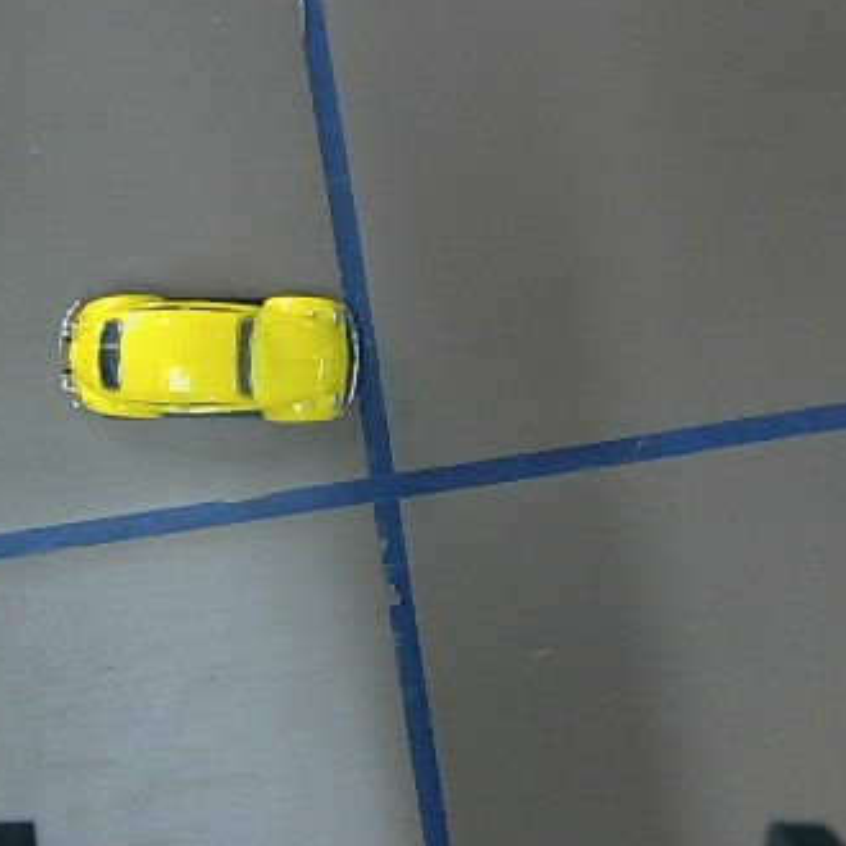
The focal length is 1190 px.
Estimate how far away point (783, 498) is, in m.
0.462
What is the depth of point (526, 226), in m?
0.461
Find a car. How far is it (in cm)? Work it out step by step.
Pixel: (142, 355)
Endpoints: (62, 358), (357, 358)
Apparent size = 357 - 62 = 295 px
Real size ~ 11.1 cm
Distance from the camera = focal length * real size / apparent size = 1190 * 11.1 / 295 = 44.8 cm
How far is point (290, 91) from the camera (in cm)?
46.1
